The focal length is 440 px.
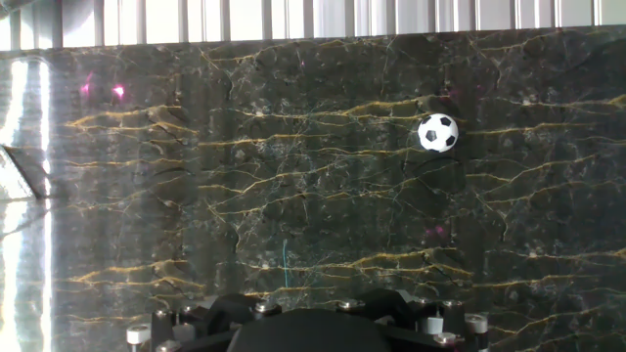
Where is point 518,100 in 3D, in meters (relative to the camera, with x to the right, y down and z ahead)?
(0.195, -0.069, 0.427)

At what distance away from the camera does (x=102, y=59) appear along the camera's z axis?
1.375ft

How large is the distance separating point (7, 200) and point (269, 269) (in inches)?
9.94

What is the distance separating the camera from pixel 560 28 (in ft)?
1.41

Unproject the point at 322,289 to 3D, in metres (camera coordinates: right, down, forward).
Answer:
(0.006, 0.113, 0.424)

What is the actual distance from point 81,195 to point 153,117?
9.9cm

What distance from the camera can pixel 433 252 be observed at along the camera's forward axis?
0.43 metres

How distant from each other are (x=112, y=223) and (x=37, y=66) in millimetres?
163

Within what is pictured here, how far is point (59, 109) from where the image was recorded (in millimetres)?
418

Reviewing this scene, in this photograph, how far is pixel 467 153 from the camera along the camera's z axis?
0.43 m

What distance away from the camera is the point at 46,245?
16.42 inches

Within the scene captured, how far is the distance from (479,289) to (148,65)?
0.38 meters

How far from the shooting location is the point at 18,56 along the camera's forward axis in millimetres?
417

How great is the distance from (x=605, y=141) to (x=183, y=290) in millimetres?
430

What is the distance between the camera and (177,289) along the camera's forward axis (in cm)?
42.1

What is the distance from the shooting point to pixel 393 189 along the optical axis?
42.5 centimetres

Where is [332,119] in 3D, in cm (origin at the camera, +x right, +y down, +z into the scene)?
(1.5, -5.0, 42.4)

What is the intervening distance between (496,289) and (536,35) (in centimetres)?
24.8
